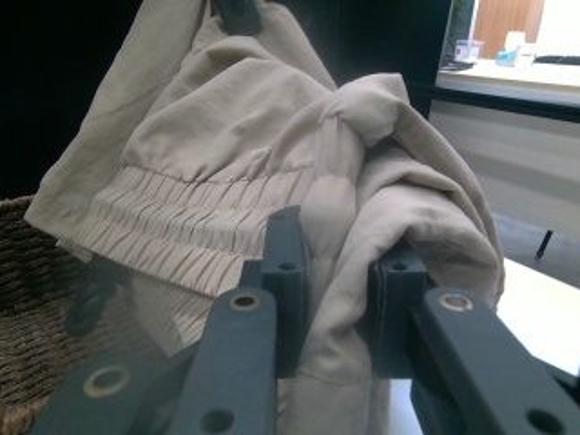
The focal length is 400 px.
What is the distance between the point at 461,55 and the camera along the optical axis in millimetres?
1733

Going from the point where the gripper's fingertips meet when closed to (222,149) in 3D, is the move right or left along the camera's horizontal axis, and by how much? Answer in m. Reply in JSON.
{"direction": "left", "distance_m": 0.042}

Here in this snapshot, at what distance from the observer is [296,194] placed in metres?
0.15

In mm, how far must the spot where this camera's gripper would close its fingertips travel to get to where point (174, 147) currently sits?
124

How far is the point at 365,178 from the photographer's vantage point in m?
0.10

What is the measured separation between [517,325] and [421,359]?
38.2cm

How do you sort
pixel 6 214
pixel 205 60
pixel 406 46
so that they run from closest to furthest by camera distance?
pixel 205 60
pixel 6 214
pixel 406 46

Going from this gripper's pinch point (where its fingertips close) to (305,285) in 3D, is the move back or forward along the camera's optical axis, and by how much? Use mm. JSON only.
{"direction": "back", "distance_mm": 32}

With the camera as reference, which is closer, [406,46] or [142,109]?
[142,109]

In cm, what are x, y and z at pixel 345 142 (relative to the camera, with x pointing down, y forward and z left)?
(-1.8, 9.6, -1.3)

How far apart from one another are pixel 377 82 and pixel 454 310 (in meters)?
0.06

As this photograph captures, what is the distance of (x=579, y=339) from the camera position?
0.38m

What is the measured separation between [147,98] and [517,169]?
1460 mm

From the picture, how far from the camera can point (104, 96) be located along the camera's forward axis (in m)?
0.23

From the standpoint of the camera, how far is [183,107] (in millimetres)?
206

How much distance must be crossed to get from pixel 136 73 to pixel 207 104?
0.06 metres

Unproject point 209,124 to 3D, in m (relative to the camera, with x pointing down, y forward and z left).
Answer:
(-0.048, 0.203, 0.041)

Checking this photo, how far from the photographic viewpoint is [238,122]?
0.637 ft

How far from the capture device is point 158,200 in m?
0.20

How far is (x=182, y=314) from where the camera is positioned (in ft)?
0.55

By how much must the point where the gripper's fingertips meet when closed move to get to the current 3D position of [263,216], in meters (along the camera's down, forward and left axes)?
(-0.007, 0.042, 0.020)

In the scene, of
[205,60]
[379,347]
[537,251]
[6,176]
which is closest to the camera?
[379,347]

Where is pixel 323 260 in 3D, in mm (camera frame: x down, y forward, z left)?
(10, 92, -8)

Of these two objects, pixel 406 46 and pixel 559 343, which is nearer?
pixel 559 343

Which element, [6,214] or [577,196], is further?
[577,196]

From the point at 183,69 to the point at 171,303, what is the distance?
13.5cm

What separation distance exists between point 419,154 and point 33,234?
396 millimetres
